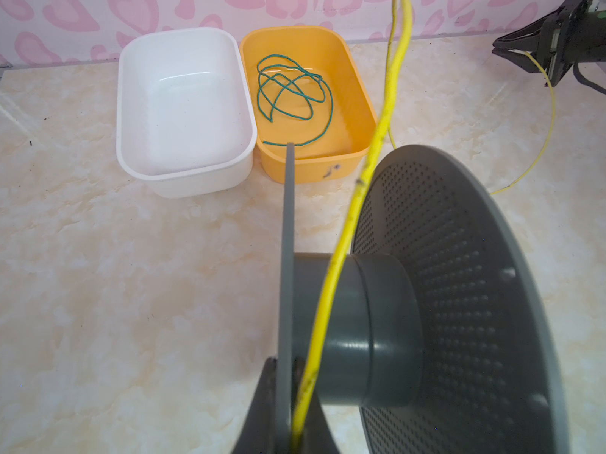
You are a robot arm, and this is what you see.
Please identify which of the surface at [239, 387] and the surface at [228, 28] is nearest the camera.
the surface at [239, 387]
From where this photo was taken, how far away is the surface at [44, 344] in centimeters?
24.7 cm
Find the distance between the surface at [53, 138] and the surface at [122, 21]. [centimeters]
21.8 cm
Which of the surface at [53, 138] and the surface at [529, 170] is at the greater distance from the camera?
the surface at [529, 170]
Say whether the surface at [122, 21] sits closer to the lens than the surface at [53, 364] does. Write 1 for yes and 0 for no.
0
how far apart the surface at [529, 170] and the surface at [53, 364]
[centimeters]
67.6 cm
